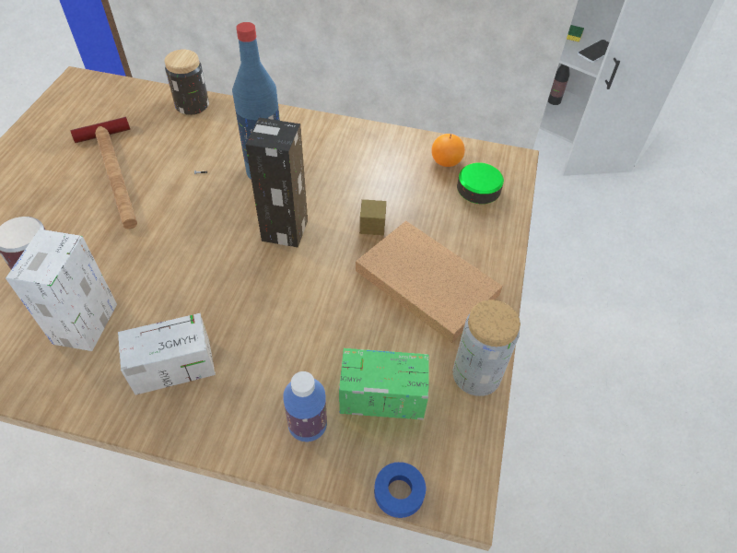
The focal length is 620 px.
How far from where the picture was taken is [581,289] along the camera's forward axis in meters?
2.086

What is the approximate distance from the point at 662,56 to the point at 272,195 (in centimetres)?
164.3

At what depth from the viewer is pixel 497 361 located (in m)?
0.840

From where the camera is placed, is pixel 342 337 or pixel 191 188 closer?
pixel 342 337

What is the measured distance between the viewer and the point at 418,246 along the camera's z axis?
106.7 cm

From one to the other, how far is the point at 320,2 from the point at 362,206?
576 millimetres

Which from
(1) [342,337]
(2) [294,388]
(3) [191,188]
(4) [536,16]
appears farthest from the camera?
(4) [536,16]

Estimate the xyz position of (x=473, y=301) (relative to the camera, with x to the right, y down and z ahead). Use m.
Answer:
(0.170, 0.041, 0.998)

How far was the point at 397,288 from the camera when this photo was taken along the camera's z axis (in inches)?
39.80

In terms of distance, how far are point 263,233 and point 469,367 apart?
1.437 ft

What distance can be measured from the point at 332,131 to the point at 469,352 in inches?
25.22

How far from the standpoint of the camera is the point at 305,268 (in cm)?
106.5

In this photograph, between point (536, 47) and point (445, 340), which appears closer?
point (445, 340)

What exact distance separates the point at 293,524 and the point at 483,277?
0.933 m

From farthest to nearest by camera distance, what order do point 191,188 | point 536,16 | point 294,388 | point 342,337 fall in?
point 536,16, point 191,188, point 342,337, point 294,388

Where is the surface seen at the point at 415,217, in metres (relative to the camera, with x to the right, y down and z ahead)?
(0.086, -0.108, 1.146)

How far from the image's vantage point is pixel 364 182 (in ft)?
3.941

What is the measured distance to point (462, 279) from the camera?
102.5 centimetres

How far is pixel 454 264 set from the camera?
1044mm

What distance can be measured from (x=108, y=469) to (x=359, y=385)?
3.721 ft

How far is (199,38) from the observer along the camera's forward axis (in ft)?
5.042

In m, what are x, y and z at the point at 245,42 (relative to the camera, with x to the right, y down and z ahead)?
(-0.196, -0.372, 0.984)
